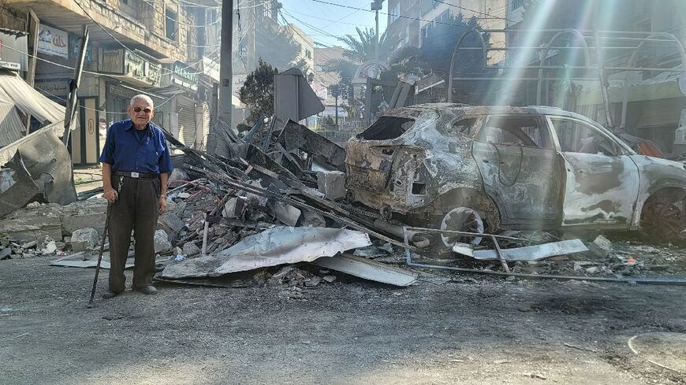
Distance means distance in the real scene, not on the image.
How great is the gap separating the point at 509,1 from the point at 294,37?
3401 cm

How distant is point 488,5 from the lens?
39656mm

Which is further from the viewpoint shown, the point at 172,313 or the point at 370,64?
the point at 370,64

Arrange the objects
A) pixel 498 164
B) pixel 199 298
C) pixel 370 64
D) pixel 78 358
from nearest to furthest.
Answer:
pixel 78 358 < pixel 199 298 < pixel 498 164 < pixel 370 64

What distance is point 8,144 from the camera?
8492mm

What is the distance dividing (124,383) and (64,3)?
54.0ft

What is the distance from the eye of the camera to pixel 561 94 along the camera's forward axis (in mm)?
12430

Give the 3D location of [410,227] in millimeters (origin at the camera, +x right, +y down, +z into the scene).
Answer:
(788, 406, 5902)

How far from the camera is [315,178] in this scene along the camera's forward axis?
9.51 meters

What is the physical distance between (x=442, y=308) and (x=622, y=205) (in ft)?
11.7

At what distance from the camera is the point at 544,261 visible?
5656mm

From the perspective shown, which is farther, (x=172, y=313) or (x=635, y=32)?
(x=635, y=32)

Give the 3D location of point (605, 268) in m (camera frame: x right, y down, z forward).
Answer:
(2.88, 0.84, 5.53)

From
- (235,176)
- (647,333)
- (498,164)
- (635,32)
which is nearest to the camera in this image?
(647,333)

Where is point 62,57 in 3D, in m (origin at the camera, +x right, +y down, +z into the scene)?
(-10.00, -4.81, 18.02)

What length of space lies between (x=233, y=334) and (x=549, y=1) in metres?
19.8

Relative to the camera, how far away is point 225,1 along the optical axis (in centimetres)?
1205

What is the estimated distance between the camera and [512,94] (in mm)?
15531

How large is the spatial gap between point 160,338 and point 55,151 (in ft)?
20.2

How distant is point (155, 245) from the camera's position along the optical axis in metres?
6.02

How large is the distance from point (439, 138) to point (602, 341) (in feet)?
9.81

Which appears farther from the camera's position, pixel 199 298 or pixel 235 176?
pixel 235 176

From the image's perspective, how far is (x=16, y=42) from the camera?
13164 mm
